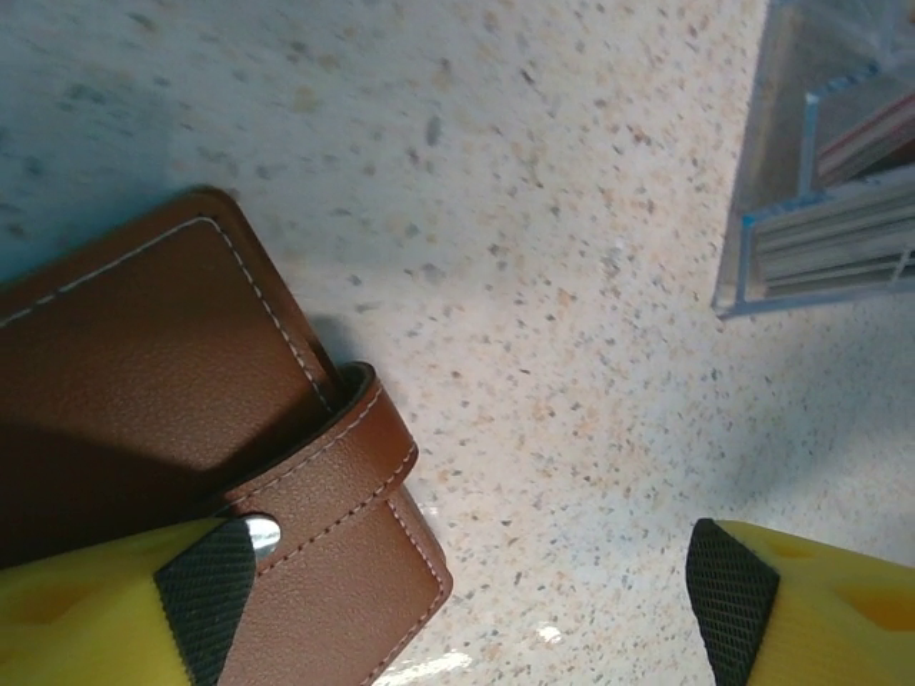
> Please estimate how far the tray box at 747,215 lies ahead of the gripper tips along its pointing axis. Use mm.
about 109 millimeters
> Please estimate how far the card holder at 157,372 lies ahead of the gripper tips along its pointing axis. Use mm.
about 6 millimeters
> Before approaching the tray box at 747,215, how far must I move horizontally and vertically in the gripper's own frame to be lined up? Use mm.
89 millimeters to the right; 29 millimeters up
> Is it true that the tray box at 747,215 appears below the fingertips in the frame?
no
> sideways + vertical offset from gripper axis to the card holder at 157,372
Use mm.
48 millimeters to the left; 30 millimeters up
